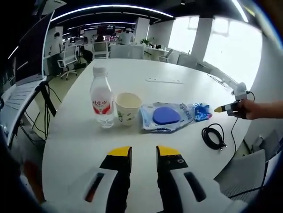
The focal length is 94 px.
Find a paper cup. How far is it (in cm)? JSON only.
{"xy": [127, 108], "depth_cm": 22.7}
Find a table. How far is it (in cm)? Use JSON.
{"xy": [132, 142], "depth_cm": 24.0}
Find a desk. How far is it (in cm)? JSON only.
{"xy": [146, 146], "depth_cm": 23.6}
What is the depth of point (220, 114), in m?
0.423
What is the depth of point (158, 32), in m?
4.466
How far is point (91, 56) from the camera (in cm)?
271.3
